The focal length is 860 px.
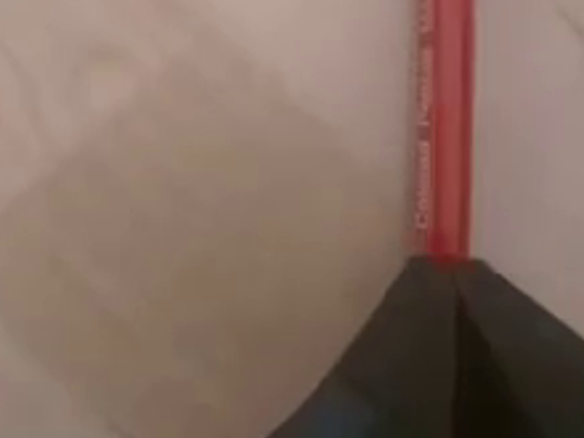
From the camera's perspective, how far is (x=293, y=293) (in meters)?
0.119

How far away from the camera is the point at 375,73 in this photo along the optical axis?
117 mm

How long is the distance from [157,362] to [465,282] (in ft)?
0.153

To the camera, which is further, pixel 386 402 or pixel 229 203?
pixel 229 203

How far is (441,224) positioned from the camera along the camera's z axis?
114 mm

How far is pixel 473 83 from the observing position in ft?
0.382

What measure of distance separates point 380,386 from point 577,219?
0.058m

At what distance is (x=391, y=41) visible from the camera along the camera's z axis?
0.117 m

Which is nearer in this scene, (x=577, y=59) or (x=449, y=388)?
(x=449, y=388)

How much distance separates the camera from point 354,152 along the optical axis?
0.386 feet

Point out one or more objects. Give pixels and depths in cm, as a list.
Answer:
- red pencil [447,25]: 11.3 cm

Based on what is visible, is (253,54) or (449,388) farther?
(253,54)

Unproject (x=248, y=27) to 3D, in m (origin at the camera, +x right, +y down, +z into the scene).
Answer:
(-0.006, -0.026, 0.117)

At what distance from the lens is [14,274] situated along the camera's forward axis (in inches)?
4.71

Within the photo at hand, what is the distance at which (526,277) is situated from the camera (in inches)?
4.62

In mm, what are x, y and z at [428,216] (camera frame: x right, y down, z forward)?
(18, 0, 114)

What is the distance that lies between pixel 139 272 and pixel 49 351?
1.6 centimetres

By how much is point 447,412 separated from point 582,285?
58 millimetres
